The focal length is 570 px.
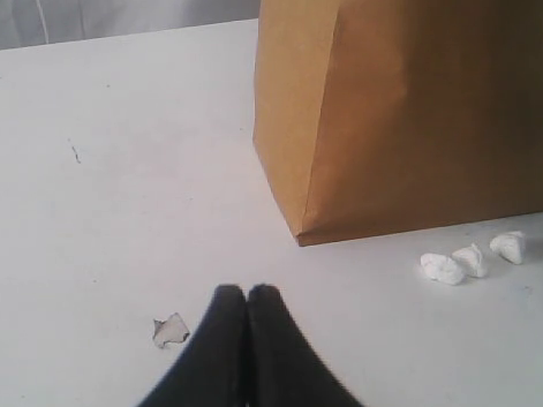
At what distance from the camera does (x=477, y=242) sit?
1.353ft

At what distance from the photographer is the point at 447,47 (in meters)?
0.32

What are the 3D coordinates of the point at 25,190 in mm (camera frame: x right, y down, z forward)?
(-193, -10, 436)

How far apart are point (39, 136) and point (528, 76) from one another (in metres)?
0.39

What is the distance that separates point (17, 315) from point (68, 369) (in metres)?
0.06

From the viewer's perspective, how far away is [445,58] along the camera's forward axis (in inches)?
12.64

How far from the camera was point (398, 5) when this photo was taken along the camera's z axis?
11.42 inches

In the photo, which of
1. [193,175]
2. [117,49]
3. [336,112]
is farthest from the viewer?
[117,49]

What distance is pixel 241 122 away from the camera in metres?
0.53

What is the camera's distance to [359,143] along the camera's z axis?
347 mm

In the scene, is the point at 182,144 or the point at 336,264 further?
the point at 182,144

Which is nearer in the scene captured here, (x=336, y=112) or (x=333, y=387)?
(x=333, y=387)

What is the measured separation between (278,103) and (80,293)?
0.614 ft

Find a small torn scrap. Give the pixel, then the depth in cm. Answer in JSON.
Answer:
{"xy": [168, 328], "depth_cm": 33.4}

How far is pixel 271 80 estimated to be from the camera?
16.43 inches

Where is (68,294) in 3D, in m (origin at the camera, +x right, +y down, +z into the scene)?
(-0.127, 0.057, 0.352)

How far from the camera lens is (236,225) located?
0.41 m

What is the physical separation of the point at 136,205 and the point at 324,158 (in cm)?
15.7
